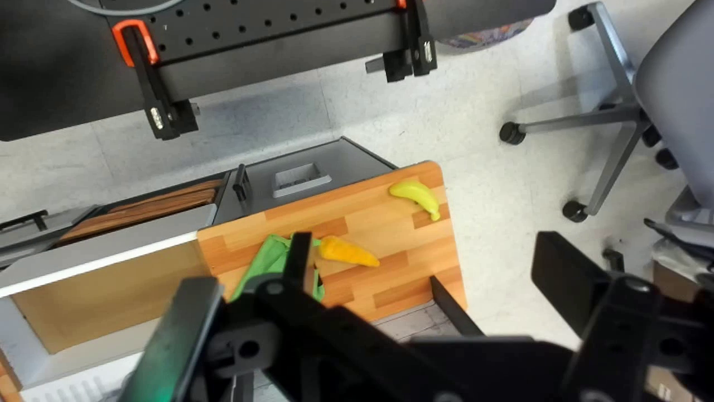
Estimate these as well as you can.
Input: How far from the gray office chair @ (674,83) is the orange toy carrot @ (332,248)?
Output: 76.3 cm.
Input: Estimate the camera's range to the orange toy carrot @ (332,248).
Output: 61.8 cm.
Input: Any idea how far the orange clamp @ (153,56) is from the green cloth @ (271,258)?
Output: 33.0 cm.
